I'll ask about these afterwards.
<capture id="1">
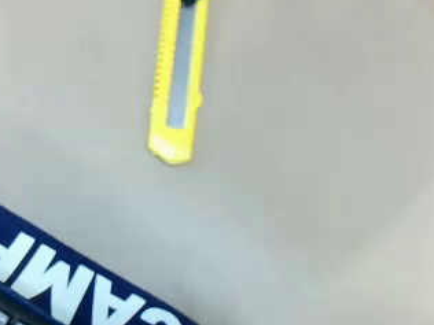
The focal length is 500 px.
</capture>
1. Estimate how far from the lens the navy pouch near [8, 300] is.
6.2 inches
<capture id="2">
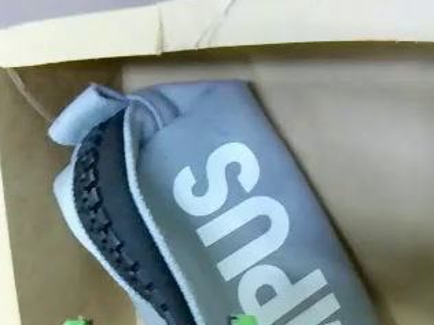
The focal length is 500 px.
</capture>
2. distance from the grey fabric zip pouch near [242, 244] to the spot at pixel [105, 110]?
2.9 inches
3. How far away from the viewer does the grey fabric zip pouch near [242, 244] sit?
7.5 inches
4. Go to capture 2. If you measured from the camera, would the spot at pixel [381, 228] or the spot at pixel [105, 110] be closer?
The spot at pixel [105, 110]
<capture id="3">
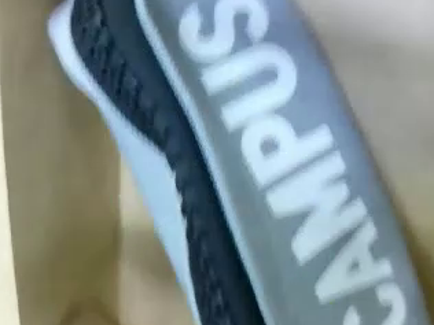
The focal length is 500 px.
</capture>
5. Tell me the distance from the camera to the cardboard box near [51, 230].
8.3 inches
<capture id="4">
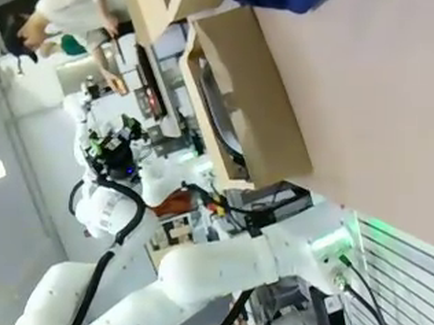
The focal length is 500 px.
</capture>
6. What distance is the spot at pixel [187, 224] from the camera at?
136.9 inches
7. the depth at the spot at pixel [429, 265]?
27.1 inches
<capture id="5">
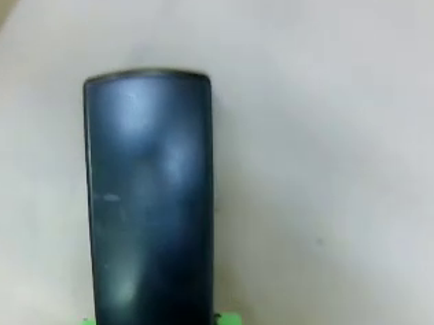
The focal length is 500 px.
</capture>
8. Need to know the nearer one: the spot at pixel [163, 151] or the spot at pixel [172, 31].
The spot at pixel [163, 151]
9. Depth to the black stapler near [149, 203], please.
4.7 inches
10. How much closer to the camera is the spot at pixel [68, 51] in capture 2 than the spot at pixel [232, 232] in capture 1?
4.0 inches
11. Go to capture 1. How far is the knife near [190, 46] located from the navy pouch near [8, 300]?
6.6 inches
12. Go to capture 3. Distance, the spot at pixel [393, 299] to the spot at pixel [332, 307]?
1.1 inches
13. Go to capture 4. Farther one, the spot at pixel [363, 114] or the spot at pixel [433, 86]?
The spot at pixel [363, 114]
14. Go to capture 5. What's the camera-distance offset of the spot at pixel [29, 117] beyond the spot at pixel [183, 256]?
1.9 inches
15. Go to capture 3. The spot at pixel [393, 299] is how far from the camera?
7.5 inches
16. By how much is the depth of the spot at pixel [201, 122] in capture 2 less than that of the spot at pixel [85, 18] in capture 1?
2.6 inches
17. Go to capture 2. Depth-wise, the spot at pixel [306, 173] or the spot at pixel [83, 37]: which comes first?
The spot at pixel [83, 37]
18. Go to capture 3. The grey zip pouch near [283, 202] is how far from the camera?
7.2 inches
